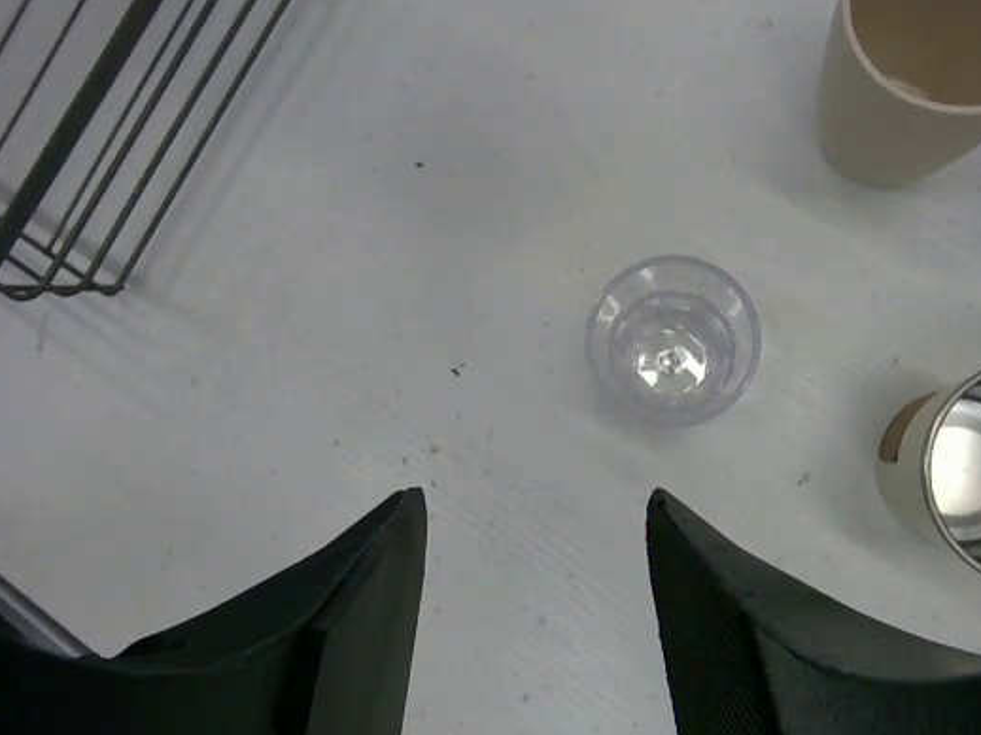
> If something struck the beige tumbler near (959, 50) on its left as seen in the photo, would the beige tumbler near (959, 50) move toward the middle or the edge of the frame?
the edge
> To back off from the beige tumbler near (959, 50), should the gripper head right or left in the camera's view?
left
